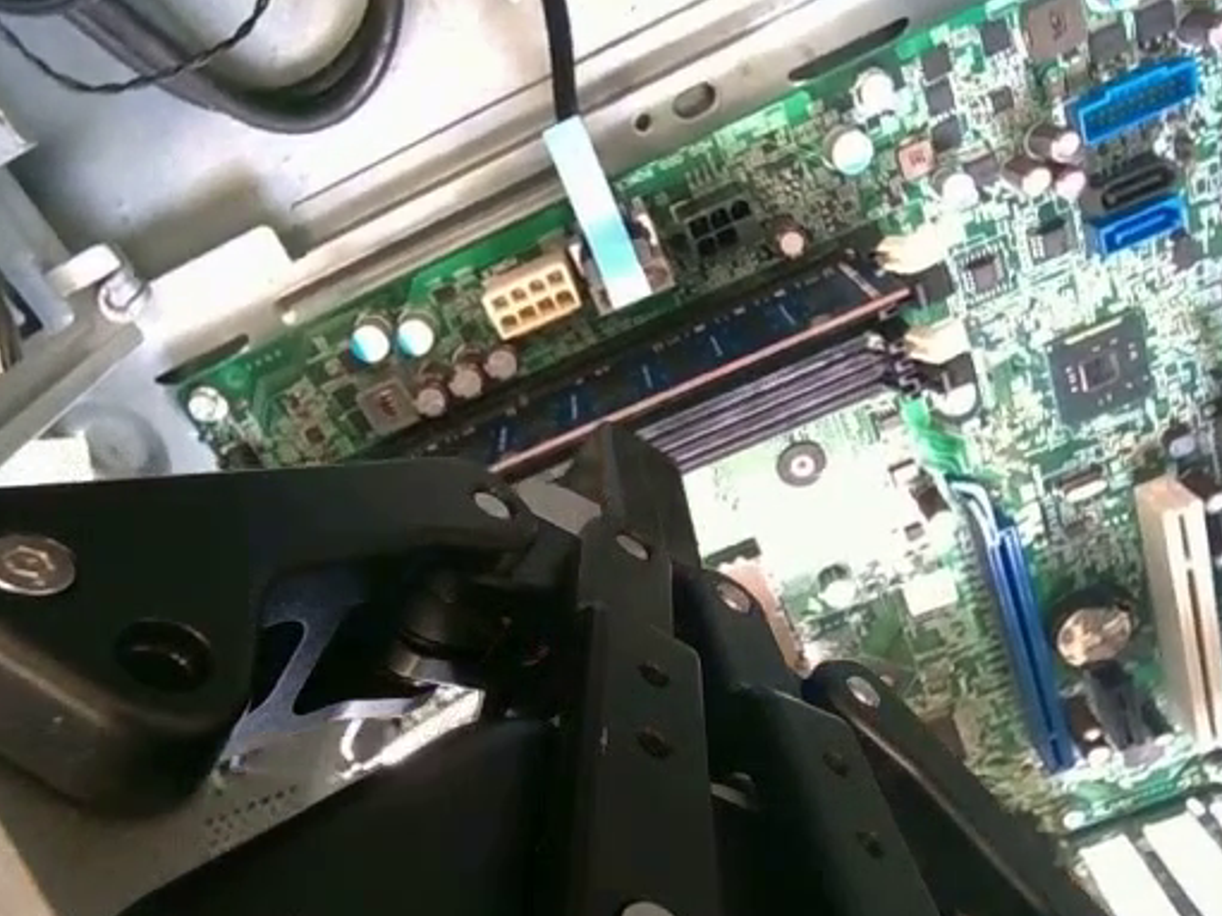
Give your best guess for how wide the chip near 1101,369 is. Give it in centimeters. Answer: 2.2 cm
camera to the chip near 1101,369 distance pls
Give it in centimeters. Answer: 21.9 cm
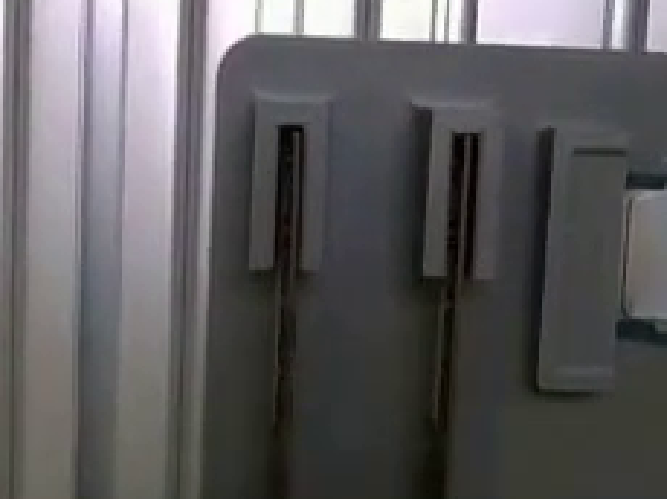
Give your best guess for how wide the grey holder block near 584,224 is. Give it in centimeters. Answer: 1.7 cm
camera to the grey holder block near 584,224 distance pls
Give it in centimeters. Answer: 25.1 cm
